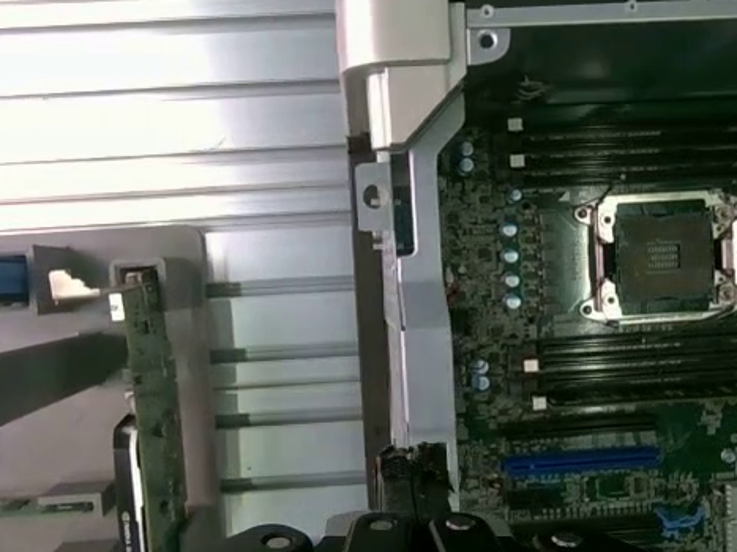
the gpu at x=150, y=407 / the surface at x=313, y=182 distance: 158 mm
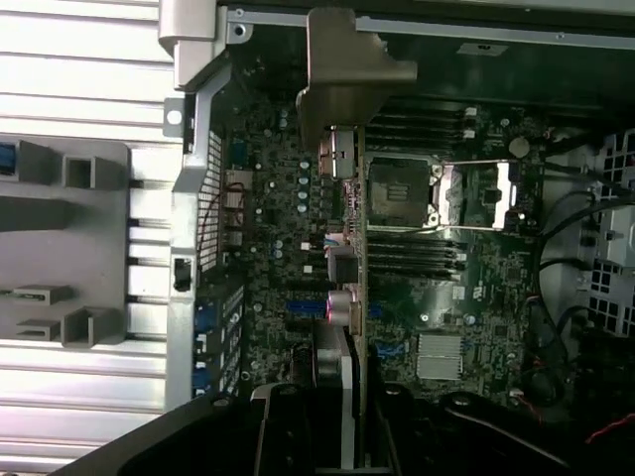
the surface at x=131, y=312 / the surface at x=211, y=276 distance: 141 mm
